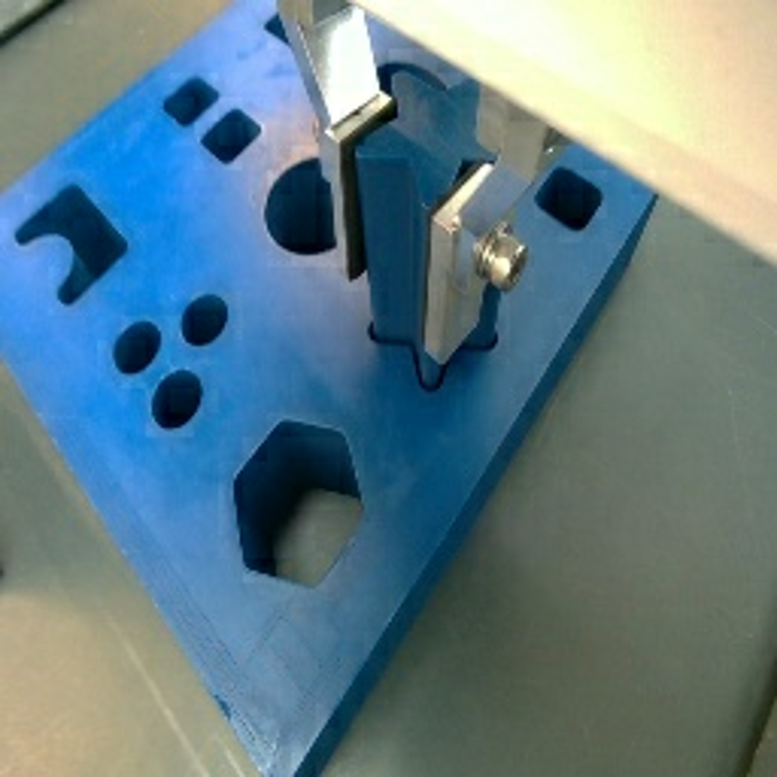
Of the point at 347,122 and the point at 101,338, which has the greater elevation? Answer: The point at 347,122.
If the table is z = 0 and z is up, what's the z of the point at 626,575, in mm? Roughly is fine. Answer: 0 mm.
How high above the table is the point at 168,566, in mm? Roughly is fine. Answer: 49 mm.
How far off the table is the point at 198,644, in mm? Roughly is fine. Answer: 49 mm.
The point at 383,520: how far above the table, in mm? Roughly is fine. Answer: 48 mm.
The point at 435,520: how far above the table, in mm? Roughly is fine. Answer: 48 mm.
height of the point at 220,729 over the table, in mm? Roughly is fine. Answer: 0 mm.
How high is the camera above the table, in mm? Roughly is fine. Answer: 195 mm.
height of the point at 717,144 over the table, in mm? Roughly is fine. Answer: 153 mm.
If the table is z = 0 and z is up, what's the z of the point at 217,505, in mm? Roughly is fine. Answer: 49 mm.
